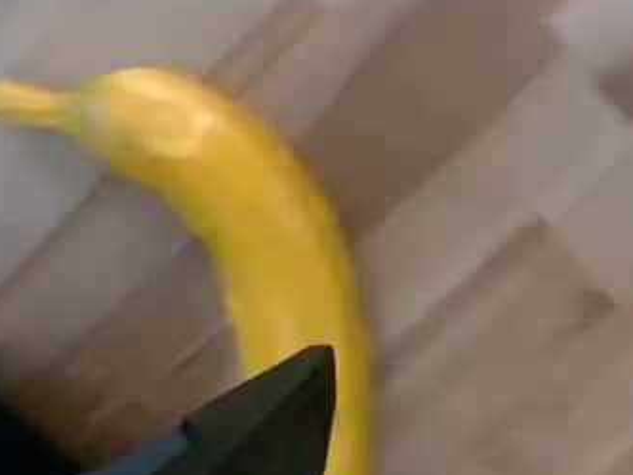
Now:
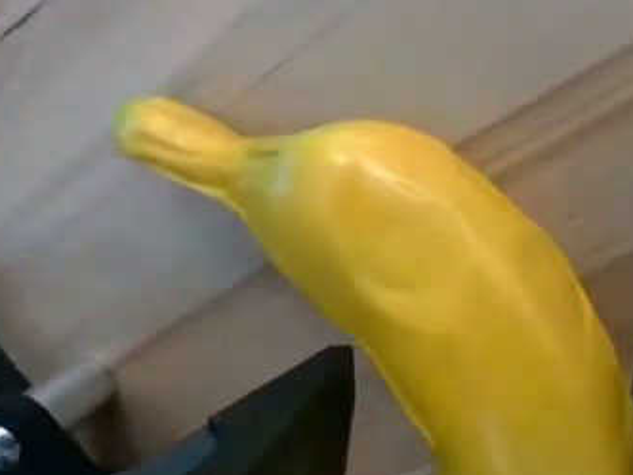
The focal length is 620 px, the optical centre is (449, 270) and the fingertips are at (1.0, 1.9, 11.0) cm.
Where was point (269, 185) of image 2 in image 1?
[90, 113]
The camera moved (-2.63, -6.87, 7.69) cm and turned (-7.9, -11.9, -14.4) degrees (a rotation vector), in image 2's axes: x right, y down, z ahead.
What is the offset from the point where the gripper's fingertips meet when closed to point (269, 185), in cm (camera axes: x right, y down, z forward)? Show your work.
In image 1: (90, 113)
Lens distortion: small
With the camera's turn undone = (90, 113) rotated by (7.9, 11.9, 14.4) degrees = (288, -31)
Parallax in y = -31 - 185 = -216 px
Pixels from centre = -31 - 270 = -301 px
Depth = (focal length * move down - pixels from centre * move ahead) / parallax = (620 * (-6.87) - (-301) * 7.69) / (-216) = (-4259.4 - (-2314.69)) / (-216) = -1944.71 / (-216) = 9.0 cm
Right of the camera = (x - centre x) * depth / focal length = (269 - 449) * 9.0 / 620 = -2.6 cm
Down from the camera = (y - centre y) * depth / focal length = (185 - 270) * 9.0 / 620 = -1.2 cm
From the fingertips = (right, down, depth) - fingertips = (-2.6, -1.2, 9.0) - (1.0, 1.9, 11.0) = (-3.6, -3.1, -2.0) cm
Between the fingers? no
